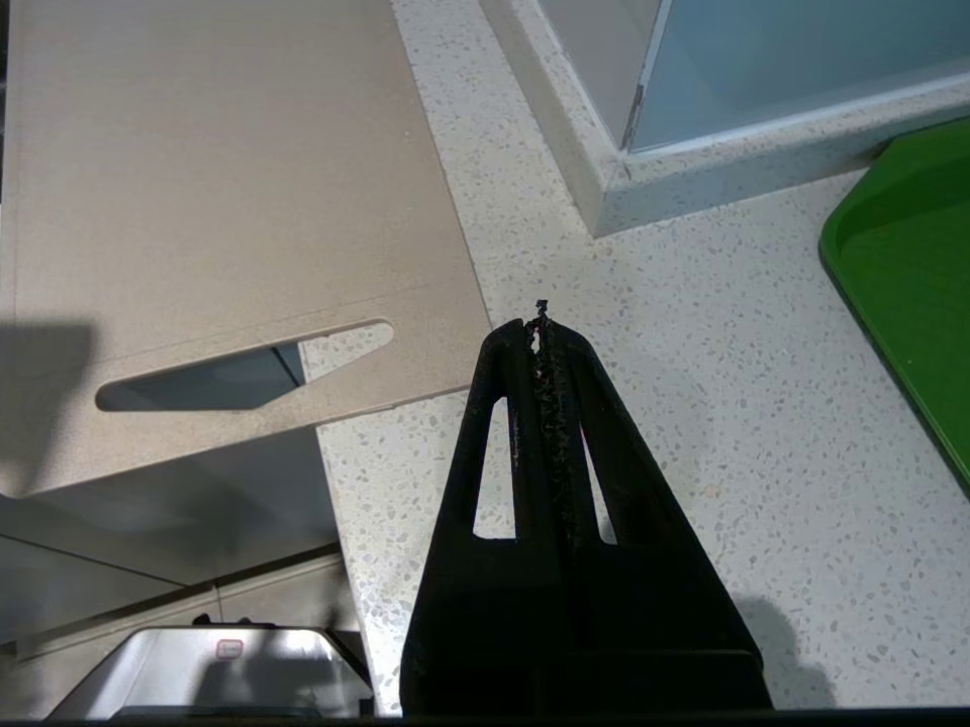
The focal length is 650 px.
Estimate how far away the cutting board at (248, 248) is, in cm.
34.8
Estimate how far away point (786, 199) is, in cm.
36.4
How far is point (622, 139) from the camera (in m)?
0.323
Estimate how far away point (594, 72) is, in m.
0.326
